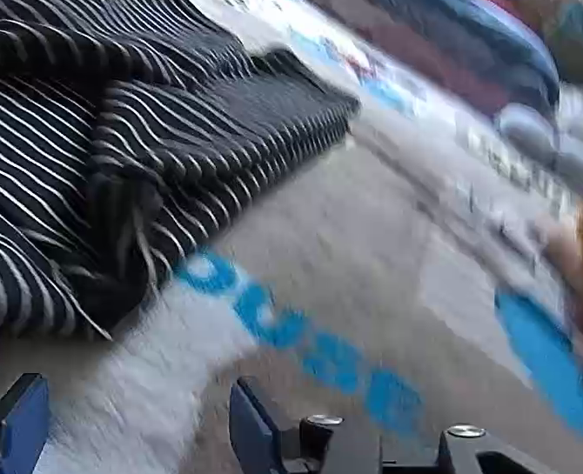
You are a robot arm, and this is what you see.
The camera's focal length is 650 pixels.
Is the spot at <171, 103> less than 69 cm out from the lens?
A. Yes
B. No
Answer:
A
Compared with the spot at <456, 102>, is the spot at <323, 262> farther from the camera?
A. No
B. Yes
Answer:
A
Under 46 cm from the camera, the spot at <191, 104>?
A. Yes
B. No
Answer:
A
As seen in the photo, which lies farther from the camera: the spot at <507, 18> or the spot at <13, 6>?
A. the spot at <13, 6>
B. the spot at <507, 18>
Answer:
B
Report the depth value at the spot at <167, 17>.
A. 43 cm
B. 21 cm
Answer:
A
distance the spot at <507, 18> and the spot at <13, 6>
A. 133 cm
B. 208 cm
Answer:
A
